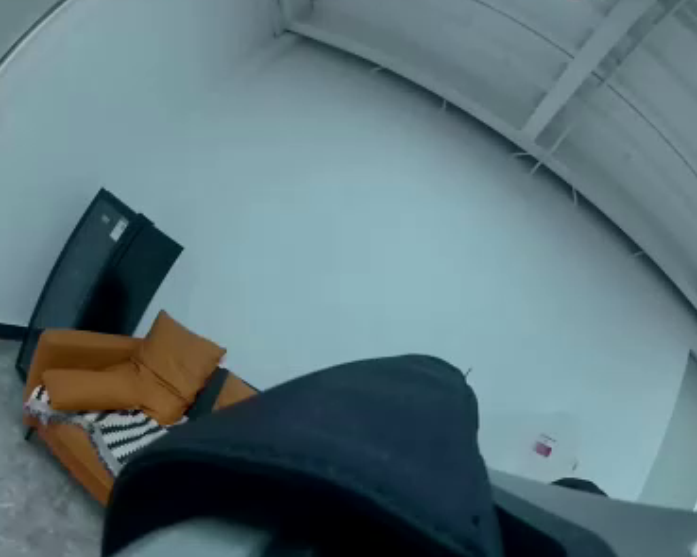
**depth of the surface at (422, 276)
(in m)**
1.51 meters

**Measure the straight-line distance from the surface at (599, 418) to the surface at (669, 467). (in m)**
1.10 meters

**Now find how far the surface at (510, 465) is from the surface at (212, 208). (in m)**
2.25 meters

**Is it the surface at (510, 465) or the surface at (212, 208) that's farther from the camera?**
The surface at (212, 208)

**What's the distance to the surface at (599, 418) from the camera position? (in m)**
1.20 meters

**Can you measure the surface at (390, 189) to the surface at (422, 276)? (in m)**
0.55 meters

**the depth at the surface at (673, 316)? (in m)**
1.34 meters

**please estimate depth for the surface at (390, 189)
(in m)**
1.66 meters

